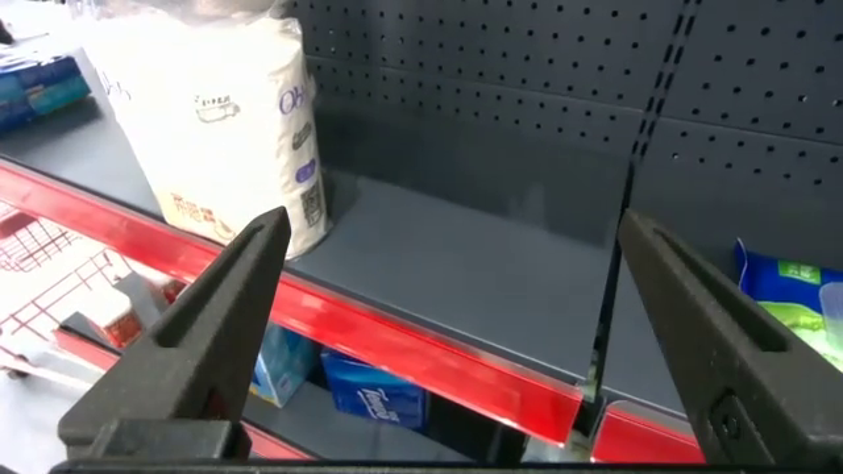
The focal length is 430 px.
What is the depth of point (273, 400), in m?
0.666
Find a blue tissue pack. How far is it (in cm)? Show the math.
Location: (376, 395)
Opposite edges: (326, 376), (426, 414)
Apparent size = sqrt((426 - 326)^2 + (414 - 376)^2) = 107 px
True size ≈ 14.2 cm
Depth = focal length * true size / apparent size = 430 * 14.2 / 107 = 57.1 cm
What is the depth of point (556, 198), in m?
0.419
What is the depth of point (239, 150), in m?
0.298
